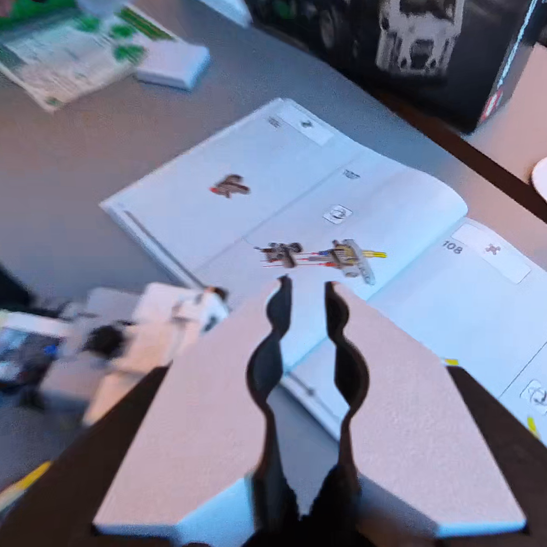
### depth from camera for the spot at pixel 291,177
Its depth is about 32.9 cm.

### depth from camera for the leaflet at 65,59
Its depth is about 43.4 cm.

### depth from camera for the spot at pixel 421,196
Its depth is about 28.2 cm.

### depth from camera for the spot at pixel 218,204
Its depth is about 31.7 cm.

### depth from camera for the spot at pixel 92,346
Its depth is about 18.1 cm.

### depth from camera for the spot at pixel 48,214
Its depth is about 32.6 cm.

